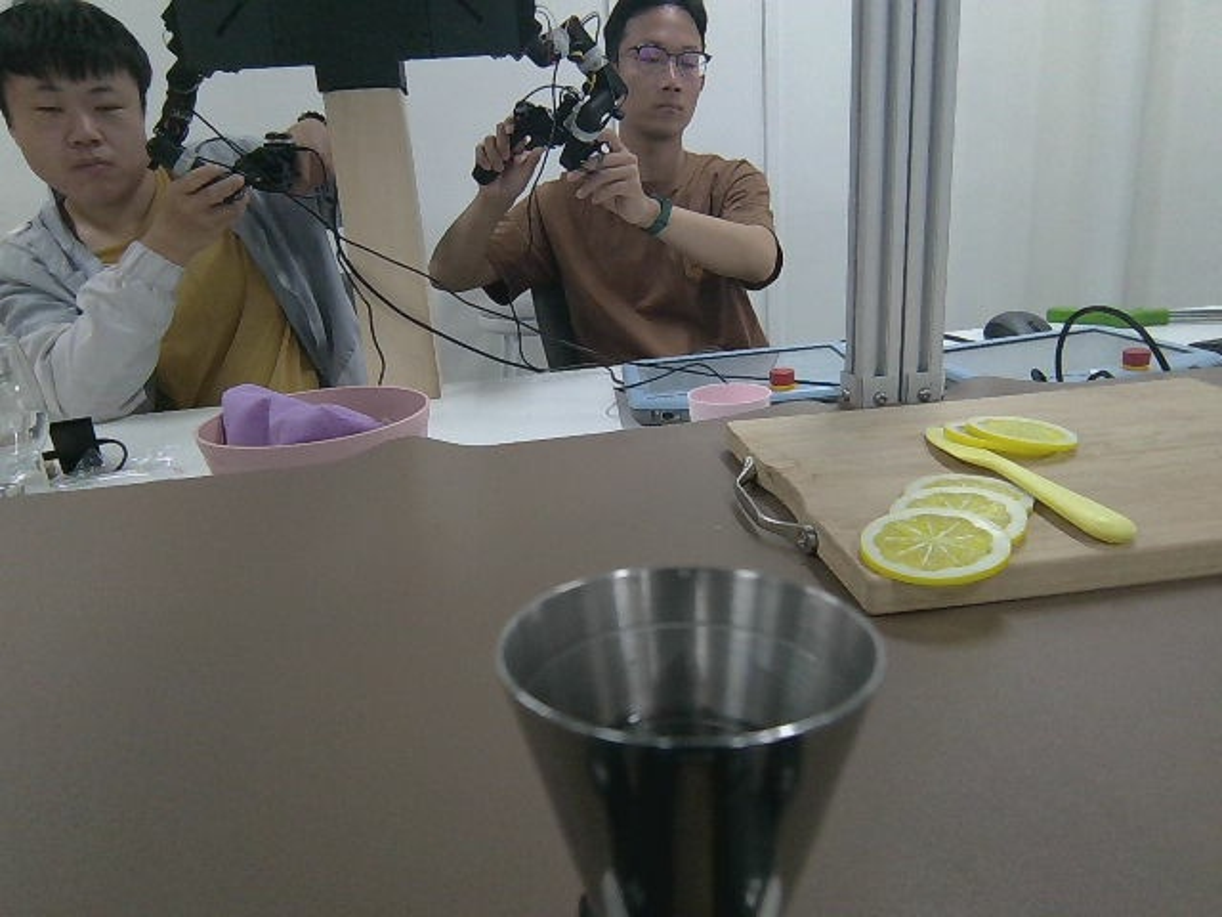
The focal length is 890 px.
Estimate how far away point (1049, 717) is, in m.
0.290
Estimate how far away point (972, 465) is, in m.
0.464
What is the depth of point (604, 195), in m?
1.232
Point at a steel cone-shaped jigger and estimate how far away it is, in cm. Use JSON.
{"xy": [694, 702], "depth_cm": 20.0}
